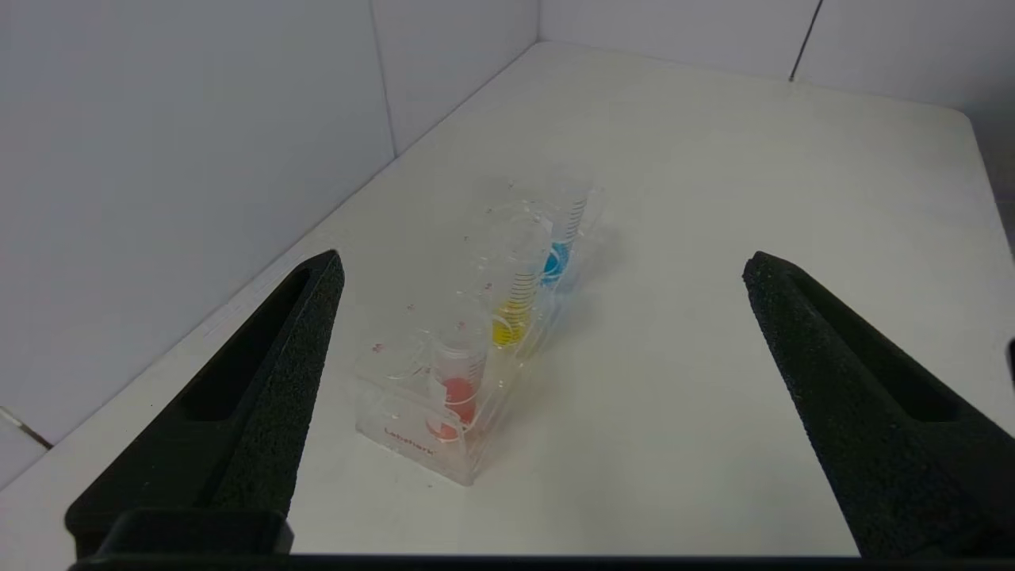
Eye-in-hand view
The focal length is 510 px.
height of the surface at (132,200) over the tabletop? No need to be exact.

about 12 cm

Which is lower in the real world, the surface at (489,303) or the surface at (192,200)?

the surface at (489,303)

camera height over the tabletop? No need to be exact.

about 32 cm

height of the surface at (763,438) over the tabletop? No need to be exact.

about 0 cm

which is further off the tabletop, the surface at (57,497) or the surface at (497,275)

the surface at (497,275)

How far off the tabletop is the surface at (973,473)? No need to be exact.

about 25 cm

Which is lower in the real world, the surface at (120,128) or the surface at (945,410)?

the surface at (120,128)

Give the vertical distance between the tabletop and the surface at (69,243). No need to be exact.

about 11 cm

